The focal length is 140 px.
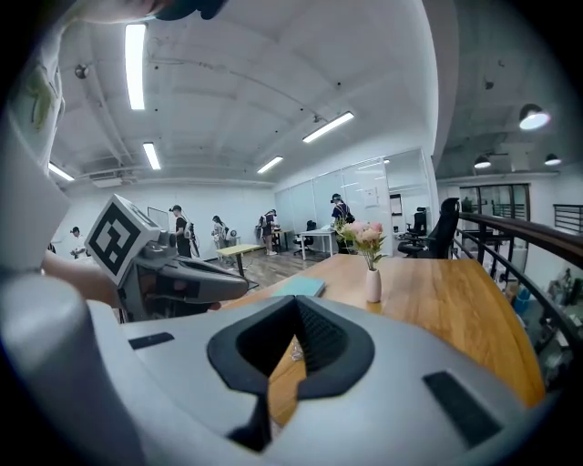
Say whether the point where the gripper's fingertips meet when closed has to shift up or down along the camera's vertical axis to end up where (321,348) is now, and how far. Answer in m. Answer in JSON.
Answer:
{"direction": "down", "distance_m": 0.022}

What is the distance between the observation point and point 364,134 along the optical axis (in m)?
2.636

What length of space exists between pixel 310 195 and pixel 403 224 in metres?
3.222

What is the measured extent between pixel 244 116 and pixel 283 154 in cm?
188.3

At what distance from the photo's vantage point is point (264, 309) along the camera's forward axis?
80mm

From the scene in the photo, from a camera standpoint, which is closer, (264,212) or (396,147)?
(396,147)

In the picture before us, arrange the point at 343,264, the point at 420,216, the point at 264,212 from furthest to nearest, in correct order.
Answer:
1. the point at 264,212
2. the point at 420,216
3. the point at 343,264

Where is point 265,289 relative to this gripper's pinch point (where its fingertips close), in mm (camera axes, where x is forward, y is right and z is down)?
(530, -139, 242)

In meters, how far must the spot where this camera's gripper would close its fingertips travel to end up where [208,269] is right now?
0.149

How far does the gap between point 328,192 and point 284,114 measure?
89.36 inches

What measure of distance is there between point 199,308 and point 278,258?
369.3 centimetres

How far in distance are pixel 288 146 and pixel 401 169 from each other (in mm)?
3367

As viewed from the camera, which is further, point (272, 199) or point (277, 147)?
point (272, 199)

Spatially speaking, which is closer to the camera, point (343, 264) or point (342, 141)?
point (343, 264)

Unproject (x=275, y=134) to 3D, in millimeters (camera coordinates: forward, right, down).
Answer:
(3264, -534, -2605)

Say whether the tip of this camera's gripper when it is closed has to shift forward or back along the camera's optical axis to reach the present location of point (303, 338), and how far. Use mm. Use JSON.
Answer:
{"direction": "back", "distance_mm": 19}

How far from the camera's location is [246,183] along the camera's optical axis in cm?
481.6

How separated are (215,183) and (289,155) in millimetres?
2712

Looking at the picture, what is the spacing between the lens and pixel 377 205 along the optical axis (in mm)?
2822

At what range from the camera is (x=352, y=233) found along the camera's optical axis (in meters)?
0.457

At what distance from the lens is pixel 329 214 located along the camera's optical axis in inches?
147.91

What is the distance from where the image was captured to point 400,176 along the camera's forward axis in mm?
3225

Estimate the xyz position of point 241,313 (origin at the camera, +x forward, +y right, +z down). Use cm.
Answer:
(7.4, -3.3, 5.1)

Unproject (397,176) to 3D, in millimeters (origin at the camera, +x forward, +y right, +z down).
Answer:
(3291, 2968, -1569)

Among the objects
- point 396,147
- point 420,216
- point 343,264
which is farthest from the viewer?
point 420,216

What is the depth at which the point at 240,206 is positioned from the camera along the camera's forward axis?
15.473 ft

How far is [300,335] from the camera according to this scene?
9.3cm
